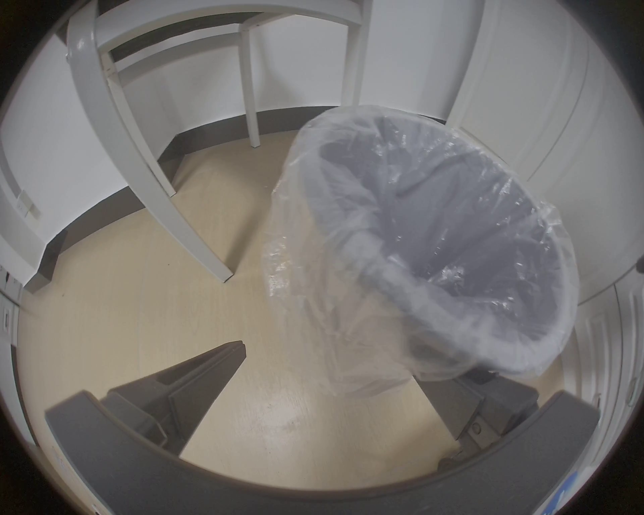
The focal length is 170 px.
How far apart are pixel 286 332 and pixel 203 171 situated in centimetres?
55.8

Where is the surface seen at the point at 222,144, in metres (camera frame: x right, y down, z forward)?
(-0.392, -0.453, 0.551)

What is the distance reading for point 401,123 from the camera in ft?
0.444

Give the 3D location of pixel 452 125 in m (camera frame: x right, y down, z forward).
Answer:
(0.520, -0.525, 0.473)

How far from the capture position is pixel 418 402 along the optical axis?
0.210 meters

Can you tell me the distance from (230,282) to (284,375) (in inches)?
7.38

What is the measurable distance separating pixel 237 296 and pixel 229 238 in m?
0.133

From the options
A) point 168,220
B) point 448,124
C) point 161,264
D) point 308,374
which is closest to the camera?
point 168,220

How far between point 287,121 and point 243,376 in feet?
2.637

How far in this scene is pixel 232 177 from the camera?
44.4 cm

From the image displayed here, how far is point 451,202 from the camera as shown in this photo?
17.8cm

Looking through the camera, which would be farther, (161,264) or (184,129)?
(184,129)

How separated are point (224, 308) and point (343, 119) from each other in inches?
12.46

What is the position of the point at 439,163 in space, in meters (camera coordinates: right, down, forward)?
(0.132, -0.106, 0.156)

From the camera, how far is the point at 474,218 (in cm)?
16.6

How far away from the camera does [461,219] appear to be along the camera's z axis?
17.9 cm

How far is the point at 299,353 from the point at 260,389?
0.084 meters

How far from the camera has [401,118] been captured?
0.132m

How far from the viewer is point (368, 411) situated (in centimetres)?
20.7

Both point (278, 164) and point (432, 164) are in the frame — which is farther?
point (278, 164)

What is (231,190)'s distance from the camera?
1.361ft

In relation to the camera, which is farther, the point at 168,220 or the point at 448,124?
the point at 448,124

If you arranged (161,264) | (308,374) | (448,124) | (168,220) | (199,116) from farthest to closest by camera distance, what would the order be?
1. (448,124)
2. (199,116)
3. (161,264)
4. (308,374)
5. (168,220)
